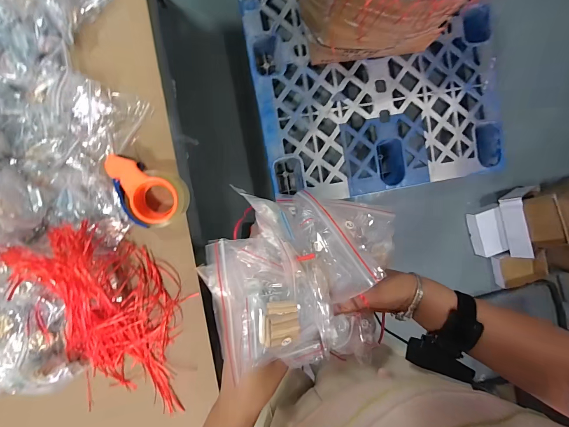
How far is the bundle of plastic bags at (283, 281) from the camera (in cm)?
29.3
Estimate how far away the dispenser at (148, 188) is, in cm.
55.3
